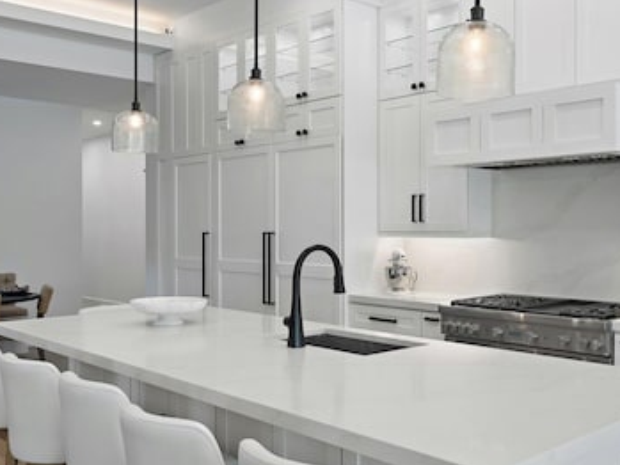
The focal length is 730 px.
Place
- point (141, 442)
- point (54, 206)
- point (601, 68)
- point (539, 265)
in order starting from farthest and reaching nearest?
point (54, 206), point (539, 265), point (601, 68), point (141, 442)

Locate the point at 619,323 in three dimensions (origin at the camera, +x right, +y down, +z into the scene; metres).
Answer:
(1.51, 0.45, 3.43)

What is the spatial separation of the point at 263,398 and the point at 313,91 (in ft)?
11.6

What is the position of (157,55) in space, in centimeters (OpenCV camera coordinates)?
(-137, -161, 689)

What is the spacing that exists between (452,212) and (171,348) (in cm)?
237

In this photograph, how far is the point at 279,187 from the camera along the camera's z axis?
5477 millimetres

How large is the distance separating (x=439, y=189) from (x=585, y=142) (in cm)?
126

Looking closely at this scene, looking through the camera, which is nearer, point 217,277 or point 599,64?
point 599,64

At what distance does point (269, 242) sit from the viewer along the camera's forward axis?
5.52m

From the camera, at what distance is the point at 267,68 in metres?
5.58

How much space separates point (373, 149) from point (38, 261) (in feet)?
17.2

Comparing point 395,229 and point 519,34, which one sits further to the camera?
point 395,229

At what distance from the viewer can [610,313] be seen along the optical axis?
3.64 metres

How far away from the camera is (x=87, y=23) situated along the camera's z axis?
6170 mm

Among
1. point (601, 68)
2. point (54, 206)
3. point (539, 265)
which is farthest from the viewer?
point (54, 206)

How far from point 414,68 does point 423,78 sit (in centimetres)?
12

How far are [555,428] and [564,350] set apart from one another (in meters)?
2.25

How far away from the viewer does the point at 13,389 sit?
2718 millimetres

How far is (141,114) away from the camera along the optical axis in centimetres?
398

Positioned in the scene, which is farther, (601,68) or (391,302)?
(391,302)

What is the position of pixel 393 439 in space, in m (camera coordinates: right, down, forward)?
(0.18, 0.43, 1.52)

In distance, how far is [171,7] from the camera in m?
6.32

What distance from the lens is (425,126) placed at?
4.71 metres
